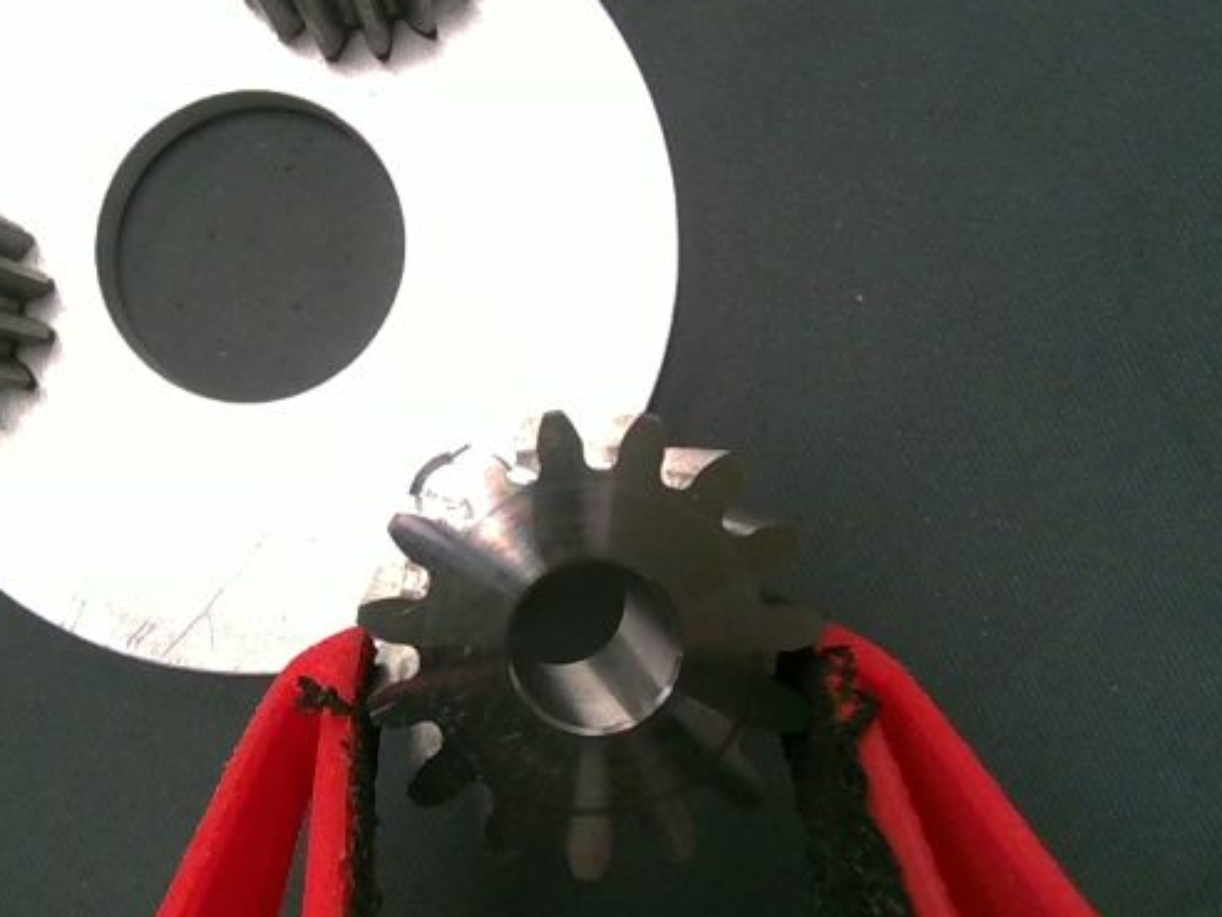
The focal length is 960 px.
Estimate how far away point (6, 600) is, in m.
0.163
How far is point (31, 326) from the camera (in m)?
0.152
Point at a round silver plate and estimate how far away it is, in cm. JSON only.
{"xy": [194, 530], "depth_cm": 15.6}
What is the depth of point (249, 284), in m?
0.165
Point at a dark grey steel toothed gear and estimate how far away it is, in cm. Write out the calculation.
Position in the image: (647, 679)
Endpoints: (492, 837), (685, 451)
Size in the image = sqrt((685 - 492)**2 + (837 - 451)**2) = 432 px
Real size ~ 3.8 cm
Depth = focal length * real size / size in the image = 960 * 3.8 / 432 = 8.4 cm
